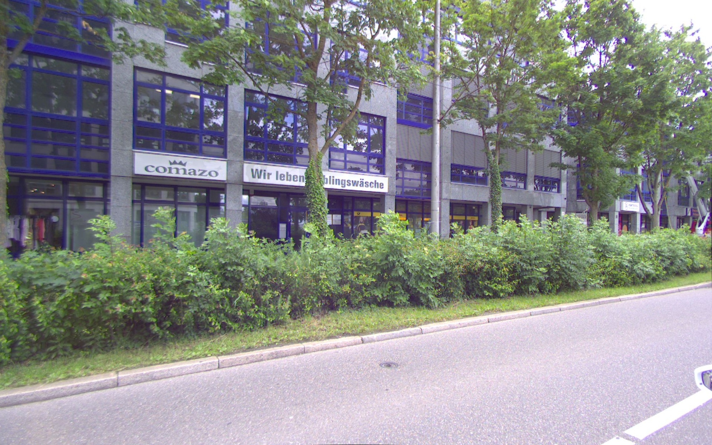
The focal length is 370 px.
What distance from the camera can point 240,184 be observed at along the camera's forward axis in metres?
16.5

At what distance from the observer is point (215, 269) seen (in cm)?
501

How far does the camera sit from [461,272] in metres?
7.74

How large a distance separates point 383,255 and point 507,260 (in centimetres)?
310

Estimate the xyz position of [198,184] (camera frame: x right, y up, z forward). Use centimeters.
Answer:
(-709, 173, 1613)

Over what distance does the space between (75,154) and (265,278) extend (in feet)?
36.8

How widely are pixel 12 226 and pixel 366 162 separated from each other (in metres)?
13.7

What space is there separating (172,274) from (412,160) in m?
16.6

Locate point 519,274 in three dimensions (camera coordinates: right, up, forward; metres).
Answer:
(3.51, -1.04, 7.96)

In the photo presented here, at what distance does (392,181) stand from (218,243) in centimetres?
1374

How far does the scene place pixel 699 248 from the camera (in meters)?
14.1

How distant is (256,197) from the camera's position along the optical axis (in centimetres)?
1748

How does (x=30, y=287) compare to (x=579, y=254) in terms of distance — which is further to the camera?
(x=579, y=254)

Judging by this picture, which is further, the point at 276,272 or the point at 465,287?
the point at 465,287

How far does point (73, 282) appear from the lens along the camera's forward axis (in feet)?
12.9

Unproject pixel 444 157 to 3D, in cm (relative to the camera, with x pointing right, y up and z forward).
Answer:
(472, 358, 2010)

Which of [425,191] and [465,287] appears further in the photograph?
[425,191]

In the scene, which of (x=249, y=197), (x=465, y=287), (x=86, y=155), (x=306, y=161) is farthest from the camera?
(x=249, y=197)

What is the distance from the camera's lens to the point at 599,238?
33.0 feet

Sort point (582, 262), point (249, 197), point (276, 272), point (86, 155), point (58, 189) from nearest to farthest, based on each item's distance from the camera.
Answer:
point (276, 272) → point (582, 262) → point (86, 155) → point (58, 189) → point (249, 197)

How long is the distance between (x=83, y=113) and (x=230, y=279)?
37.2ft

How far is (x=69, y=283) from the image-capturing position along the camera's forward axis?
401 cm

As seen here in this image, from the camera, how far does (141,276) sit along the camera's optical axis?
4.15 metres
